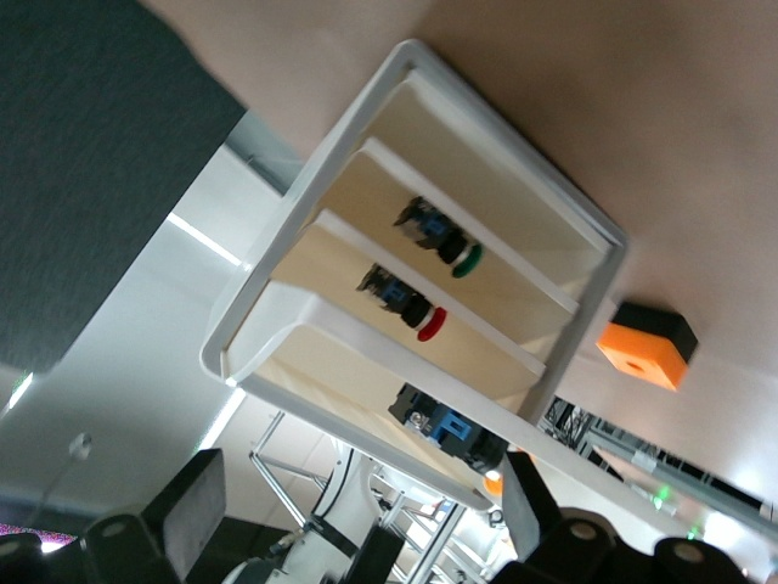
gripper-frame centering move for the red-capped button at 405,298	right: 2.1 cm; up: 4.0 cm
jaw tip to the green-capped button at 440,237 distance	27.3 cm
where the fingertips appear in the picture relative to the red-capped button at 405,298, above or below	below
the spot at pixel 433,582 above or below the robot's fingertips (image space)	below
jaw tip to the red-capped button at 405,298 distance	24.7 cm
